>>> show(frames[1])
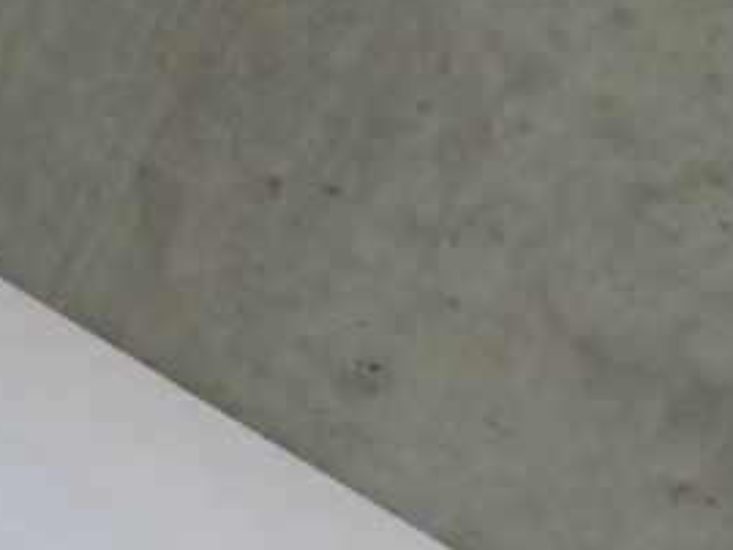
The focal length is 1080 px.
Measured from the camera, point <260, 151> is 27.6 inches away.
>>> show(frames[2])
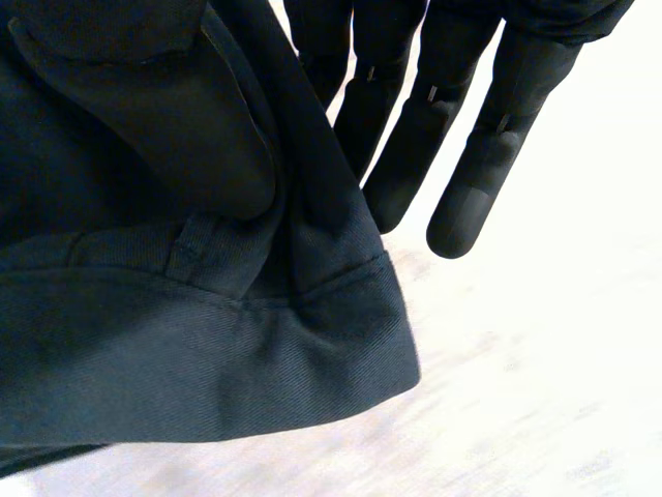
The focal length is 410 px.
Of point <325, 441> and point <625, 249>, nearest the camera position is point <325, 441>.
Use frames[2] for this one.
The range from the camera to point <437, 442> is 21.1 inches.
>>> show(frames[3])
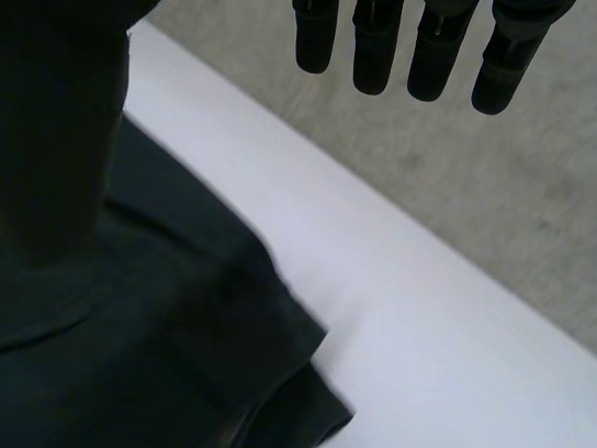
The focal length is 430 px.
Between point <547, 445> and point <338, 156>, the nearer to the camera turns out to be point <547, 445>.
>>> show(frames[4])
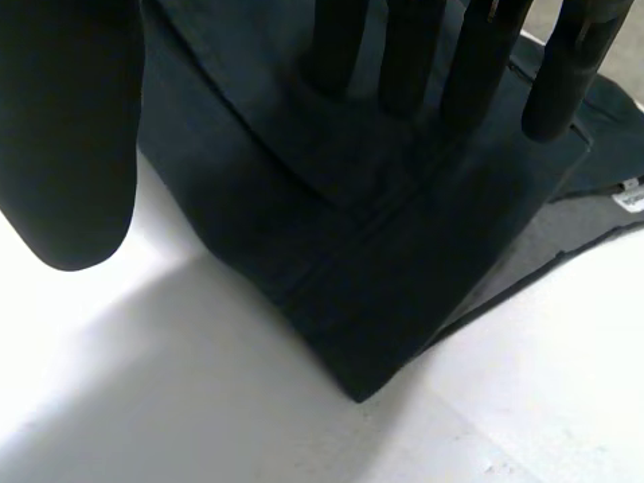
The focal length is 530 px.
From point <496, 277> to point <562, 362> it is 1.7 inches.
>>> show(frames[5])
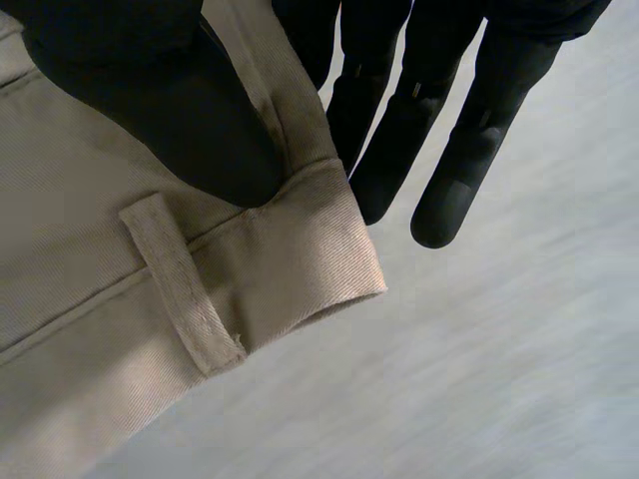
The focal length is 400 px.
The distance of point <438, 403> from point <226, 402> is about 11.4 inches.
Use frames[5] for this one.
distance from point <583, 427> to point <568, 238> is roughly 11.2 inches
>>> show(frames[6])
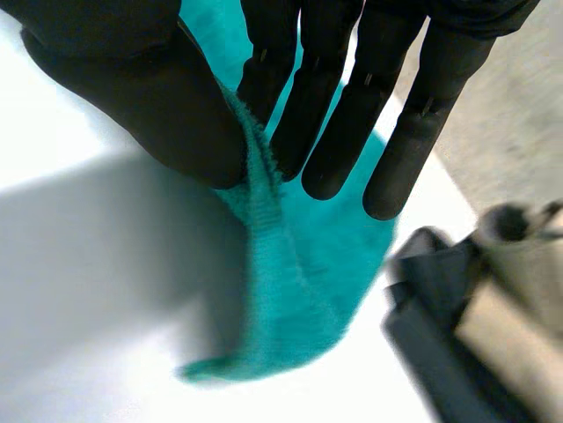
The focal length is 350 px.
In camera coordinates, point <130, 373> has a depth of 5.2 inches.
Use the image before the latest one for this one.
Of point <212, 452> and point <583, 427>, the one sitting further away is point <583, 427>.
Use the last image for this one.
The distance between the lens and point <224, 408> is 5.9 inches.
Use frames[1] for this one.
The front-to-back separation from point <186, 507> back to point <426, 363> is 4.5 inches.
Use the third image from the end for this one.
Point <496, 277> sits 9.1 inches from the camera.
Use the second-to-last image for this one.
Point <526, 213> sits 24.1 inches from the camera.
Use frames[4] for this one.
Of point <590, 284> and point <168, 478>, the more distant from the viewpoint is point <590, 284>.
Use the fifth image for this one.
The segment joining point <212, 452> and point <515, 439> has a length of 16.5 inches.
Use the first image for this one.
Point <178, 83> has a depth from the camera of 27.7 inches.
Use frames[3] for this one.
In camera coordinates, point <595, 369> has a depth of 22.8 inches.
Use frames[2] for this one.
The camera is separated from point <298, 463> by 20.1 inches.
